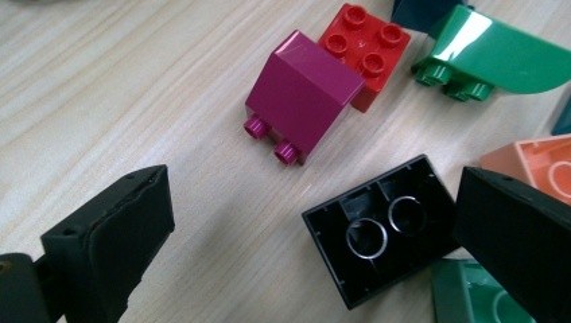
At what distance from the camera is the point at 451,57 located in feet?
0.352

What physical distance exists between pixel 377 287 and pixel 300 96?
0.067 metres

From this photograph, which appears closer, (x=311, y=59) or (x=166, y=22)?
(x=311, y=59)

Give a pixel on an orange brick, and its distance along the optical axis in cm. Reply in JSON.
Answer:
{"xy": [538, 167], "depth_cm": 10.6}

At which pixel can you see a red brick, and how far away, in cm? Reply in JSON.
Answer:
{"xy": [366, 46], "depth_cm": 11.8}

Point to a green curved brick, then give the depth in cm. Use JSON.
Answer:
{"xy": [492, 57], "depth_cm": 10.5}

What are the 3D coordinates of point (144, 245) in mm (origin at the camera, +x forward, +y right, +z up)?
(74, -36, -21)

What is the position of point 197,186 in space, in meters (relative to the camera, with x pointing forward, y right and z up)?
(0.119, -0.036, -0.010)

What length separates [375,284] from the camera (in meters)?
0.090

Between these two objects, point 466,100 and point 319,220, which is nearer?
point 319,220

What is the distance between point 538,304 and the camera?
6.3cm

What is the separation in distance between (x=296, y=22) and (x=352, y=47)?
0.040 m

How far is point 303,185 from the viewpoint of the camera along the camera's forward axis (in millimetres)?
121

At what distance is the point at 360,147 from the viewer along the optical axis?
0.126 metres

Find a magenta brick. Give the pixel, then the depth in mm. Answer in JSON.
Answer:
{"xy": [303, 94], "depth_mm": 101}

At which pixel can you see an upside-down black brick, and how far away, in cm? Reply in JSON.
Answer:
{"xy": [384, 248], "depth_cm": 9.3}

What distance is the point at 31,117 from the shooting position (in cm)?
12.5

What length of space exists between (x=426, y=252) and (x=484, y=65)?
0.071 m

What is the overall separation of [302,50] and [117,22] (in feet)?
0.324

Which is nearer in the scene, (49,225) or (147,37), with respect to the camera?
(49,225)

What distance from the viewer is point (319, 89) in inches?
3.87

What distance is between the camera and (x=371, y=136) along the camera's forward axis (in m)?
0.128
